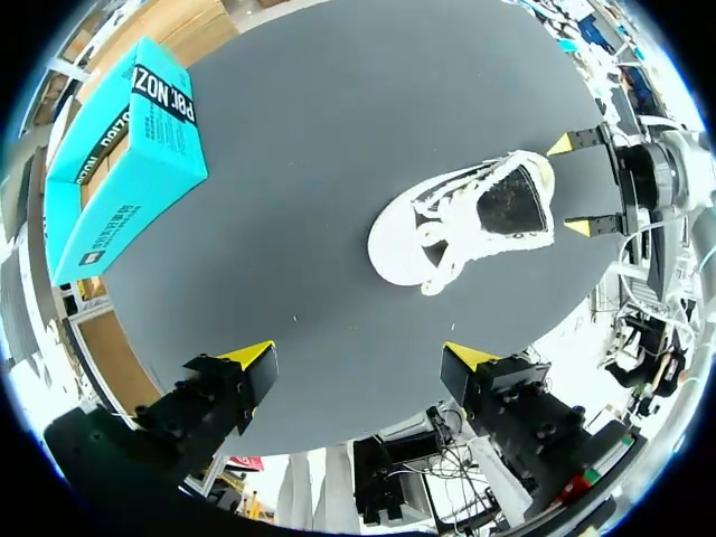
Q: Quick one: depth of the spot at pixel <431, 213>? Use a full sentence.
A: The distance between the lens and the spot at pixel <431, 213> is 208 millimetres.
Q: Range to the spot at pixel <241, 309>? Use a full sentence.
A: Seen from the camera, the spot at pixel <241, 309> lies at a depth of 275 millimetres.
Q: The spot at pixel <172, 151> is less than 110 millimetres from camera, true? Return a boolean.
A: False
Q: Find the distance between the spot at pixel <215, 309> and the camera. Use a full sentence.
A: The spot at pixel <215, 309> lies at roughly 274 millimetres from the camera.
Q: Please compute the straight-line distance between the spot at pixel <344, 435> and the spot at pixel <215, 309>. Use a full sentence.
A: A straight line from the spot at pixel <344, 435> to the spot at pixel <215, 309> would be 278 millimetres long.
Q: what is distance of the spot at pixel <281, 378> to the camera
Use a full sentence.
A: In camera coordinates, the spot at pixel <281, 378> has a depth of 290 millimetres.
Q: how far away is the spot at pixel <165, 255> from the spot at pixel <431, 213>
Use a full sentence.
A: From the spot at pixel <431, 213> to the spot at pixel <165, 255> it is 359 millimetres.
